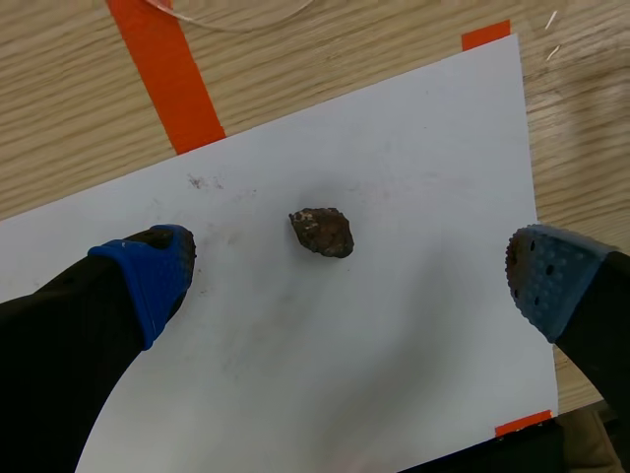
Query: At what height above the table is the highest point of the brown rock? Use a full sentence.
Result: The top of the brown rock is 2.1 cm above the table.
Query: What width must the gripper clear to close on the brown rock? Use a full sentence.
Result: Width-wise, the brown rock comes in at 2.1 cm.
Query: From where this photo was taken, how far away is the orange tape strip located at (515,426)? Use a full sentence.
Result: Along the camera's viewing axis, the orange tape strip located at (515,426) is 22.5 cm out.
